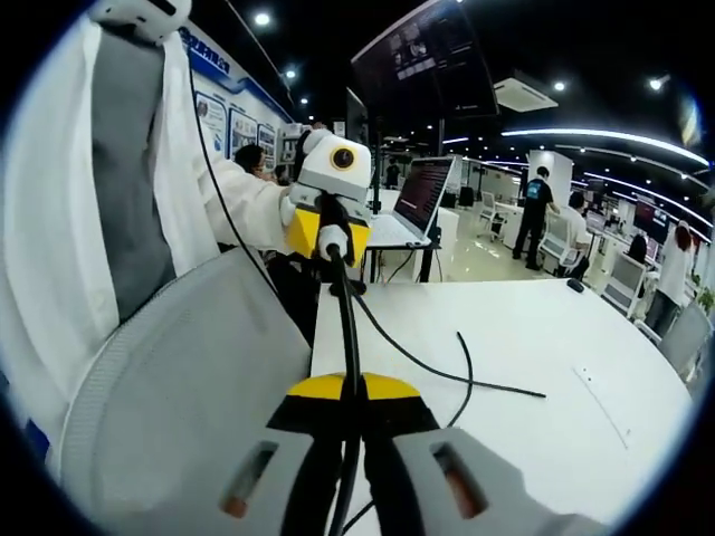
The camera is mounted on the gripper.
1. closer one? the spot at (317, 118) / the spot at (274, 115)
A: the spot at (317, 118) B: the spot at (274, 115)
B
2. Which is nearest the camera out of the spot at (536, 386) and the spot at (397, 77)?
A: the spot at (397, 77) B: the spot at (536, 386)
B
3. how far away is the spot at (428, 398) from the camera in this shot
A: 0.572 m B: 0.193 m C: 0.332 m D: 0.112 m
C
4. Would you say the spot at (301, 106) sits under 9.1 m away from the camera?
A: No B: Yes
B
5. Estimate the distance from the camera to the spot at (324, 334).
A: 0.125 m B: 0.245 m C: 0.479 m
C
